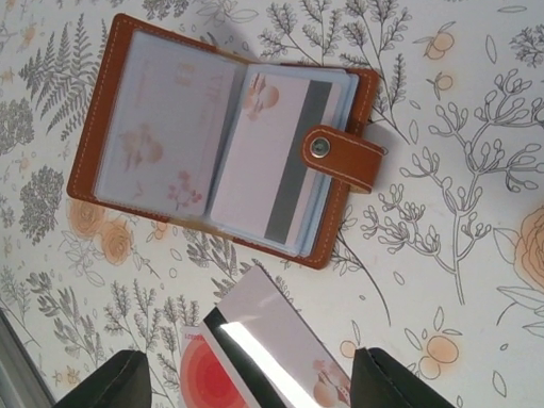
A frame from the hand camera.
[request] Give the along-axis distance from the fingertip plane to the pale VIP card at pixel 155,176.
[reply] 0.162 metres.
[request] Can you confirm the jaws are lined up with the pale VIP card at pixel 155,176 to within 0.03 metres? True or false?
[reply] False.
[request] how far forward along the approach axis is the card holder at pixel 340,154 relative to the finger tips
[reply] 0.134 metres.
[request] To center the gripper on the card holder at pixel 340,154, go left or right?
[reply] Right.
